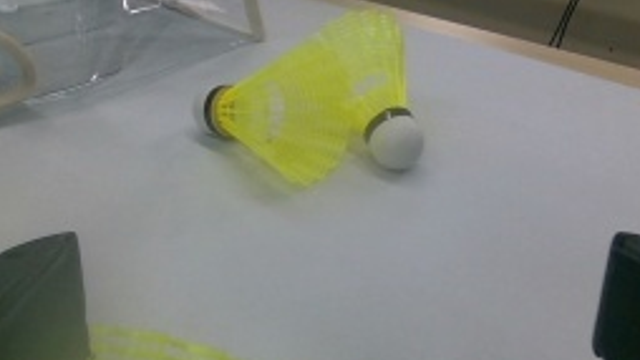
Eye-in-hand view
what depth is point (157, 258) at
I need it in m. Roughly 0.212 meters from the viewpoint.
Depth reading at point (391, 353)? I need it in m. That's 0.181 meters.
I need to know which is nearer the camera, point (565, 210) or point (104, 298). Point (104, 298) is closer.
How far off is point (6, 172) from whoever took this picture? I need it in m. I'd say 0.257 meters.
